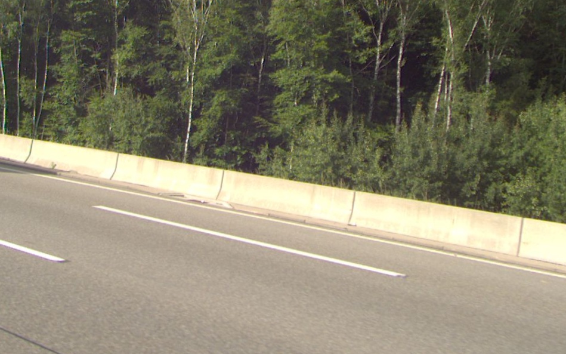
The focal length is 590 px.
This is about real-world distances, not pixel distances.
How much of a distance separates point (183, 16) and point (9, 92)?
22.3 m

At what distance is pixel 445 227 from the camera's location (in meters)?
13.2

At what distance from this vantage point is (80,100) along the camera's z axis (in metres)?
44.5

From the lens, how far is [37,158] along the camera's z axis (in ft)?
58.6

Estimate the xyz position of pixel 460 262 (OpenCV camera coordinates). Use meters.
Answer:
(3.12, 1.46, 10.93)

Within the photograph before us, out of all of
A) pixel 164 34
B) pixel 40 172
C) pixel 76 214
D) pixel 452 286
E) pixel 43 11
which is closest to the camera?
pixel 452 286

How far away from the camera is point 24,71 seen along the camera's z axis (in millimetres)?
53338

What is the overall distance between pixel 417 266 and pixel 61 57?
161 ft

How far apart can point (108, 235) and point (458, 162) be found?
84.6 feet

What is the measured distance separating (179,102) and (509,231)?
30.4m

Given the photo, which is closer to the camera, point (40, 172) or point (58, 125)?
point (40, 172)

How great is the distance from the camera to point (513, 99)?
109 ft

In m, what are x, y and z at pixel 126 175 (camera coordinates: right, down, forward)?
(-4.48, -0.02, 16.44)

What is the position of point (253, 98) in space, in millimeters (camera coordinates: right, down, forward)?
(-2152, -5374, 41364)

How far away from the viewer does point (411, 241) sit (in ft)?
41.6

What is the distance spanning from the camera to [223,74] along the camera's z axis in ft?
137

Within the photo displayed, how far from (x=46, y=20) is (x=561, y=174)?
42.6 metres

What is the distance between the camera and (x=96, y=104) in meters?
38.8

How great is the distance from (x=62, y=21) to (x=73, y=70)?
7679 millimetres

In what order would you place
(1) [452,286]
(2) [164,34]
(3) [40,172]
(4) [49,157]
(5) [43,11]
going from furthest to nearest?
(5) [43,11] → (2) [164,34] → (4) [49,157] → (3) [40,172] → (1) [452,286]

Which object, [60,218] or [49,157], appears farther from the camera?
[49,157]

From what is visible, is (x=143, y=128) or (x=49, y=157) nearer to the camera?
(x=49, y=157)

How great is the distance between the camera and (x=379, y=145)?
32480mm
